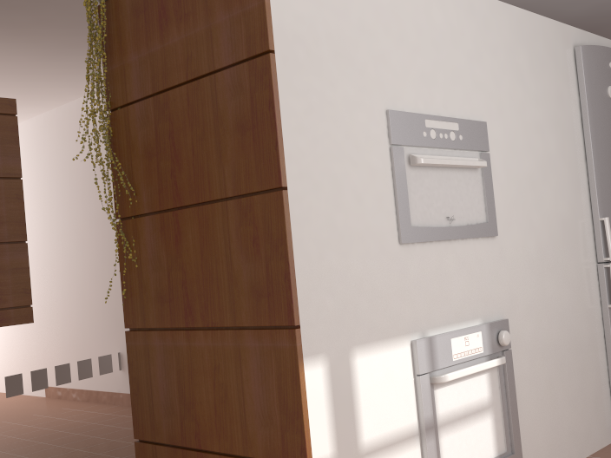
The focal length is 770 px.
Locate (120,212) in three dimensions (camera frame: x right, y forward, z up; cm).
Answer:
(-67, 283, 6)

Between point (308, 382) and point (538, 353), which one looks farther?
point (538, 353)

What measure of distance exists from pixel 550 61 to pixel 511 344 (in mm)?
1351

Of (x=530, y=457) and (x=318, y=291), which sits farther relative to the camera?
(x=530, y=457)

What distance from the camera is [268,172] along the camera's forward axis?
7.41 feet

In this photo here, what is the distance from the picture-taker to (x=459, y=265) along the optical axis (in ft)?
9.21

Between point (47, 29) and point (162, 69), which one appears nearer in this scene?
point (162, 69)

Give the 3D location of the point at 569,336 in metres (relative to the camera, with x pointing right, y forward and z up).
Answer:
(1.17, 3.35, -0.48)

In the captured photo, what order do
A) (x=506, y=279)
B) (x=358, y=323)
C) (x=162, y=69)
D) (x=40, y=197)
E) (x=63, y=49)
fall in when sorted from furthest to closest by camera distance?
(x=40, y=197) > (x=63, y=49) > (x=506, y=279) > (x=162, y=69) > (x=358, y=323)

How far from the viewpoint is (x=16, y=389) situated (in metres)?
5.25

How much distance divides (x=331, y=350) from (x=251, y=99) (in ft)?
2.57

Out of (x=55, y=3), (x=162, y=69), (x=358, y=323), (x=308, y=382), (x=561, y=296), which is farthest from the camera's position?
(x=55, y=3)

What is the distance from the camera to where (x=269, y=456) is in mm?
2300

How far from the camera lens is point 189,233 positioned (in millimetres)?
2540

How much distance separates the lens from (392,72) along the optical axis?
2.64 metres

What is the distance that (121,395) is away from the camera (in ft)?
20.0

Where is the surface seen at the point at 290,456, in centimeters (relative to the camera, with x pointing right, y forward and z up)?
(-4, 224, -66)

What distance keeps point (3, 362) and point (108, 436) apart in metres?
3.16

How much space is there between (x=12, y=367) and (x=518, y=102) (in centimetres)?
592

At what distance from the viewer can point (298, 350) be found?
2.20 m

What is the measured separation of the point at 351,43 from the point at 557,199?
1.41m

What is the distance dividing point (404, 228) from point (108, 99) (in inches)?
46.6

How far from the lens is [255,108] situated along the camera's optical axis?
7.51ft
